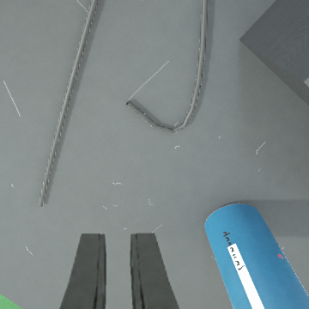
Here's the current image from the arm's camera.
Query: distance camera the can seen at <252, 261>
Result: 22.4 centimeters
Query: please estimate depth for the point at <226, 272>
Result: 23.5 centimeters
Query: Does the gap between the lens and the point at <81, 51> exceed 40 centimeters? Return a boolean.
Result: false
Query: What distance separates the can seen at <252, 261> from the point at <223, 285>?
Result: 16.5 centimeters
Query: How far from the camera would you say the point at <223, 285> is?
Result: 36.5 centimeters
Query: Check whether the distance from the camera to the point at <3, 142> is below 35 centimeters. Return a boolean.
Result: true
